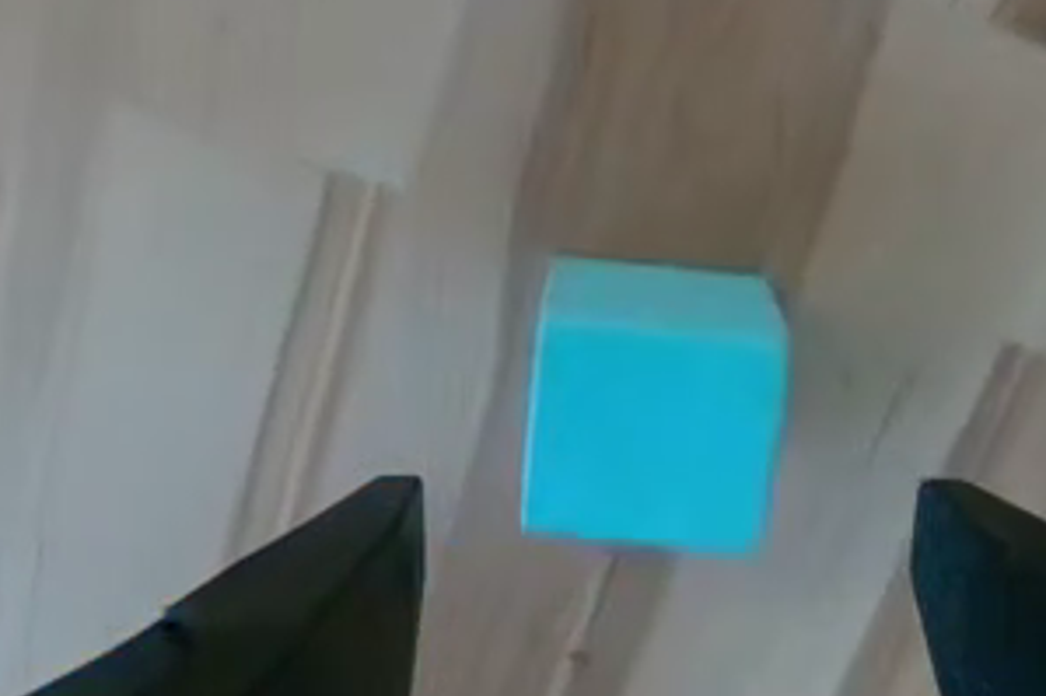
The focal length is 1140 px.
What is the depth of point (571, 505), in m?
0.139
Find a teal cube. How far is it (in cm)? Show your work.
Position in the image: (655, 410)
Edge pixels: (529, 391), (783, 420)
Apparent span = √((783 − 529)² + (420 − 391)²) = 256 px
Real span ≈ 3.0 cm
Depth = focal length × real span ÷ apparent span = 1140 × 3.0 ÷ 256 = 13.4 cm
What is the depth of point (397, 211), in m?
0.161
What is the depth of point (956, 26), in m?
0.152
